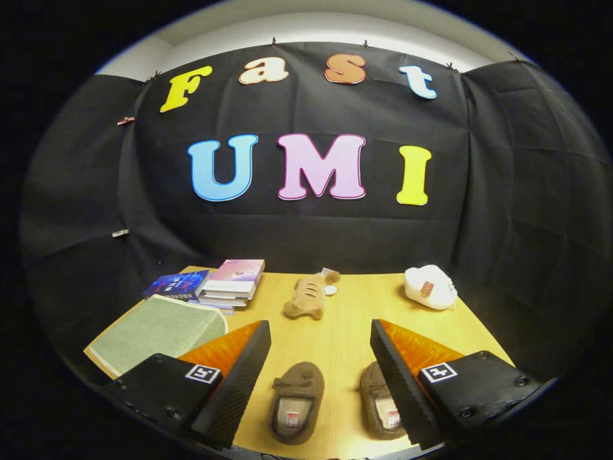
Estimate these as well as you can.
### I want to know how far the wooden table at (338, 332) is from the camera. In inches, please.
19.4

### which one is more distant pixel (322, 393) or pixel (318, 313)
pixel (318, 313)

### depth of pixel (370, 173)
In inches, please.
32.1

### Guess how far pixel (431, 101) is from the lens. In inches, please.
27.3

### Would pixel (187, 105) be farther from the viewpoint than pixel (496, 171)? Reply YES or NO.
YES

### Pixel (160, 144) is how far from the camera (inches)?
31.2

